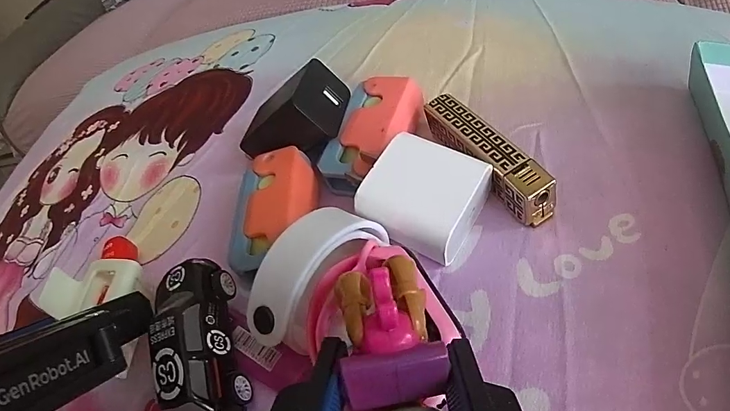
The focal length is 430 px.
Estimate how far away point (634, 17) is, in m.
0.240
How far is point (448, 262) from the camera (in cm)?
16.6
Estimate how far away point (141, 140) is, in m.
0.289
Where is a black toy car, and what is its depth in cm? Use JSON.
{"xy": [196, 349], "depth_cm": 13.9}
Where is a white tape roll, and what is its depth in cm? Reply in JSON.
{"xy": [300, 276], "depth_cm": 13.0}
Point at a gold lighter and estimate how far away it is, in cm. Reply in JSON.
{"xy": [495, 158], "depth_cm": 17.0}
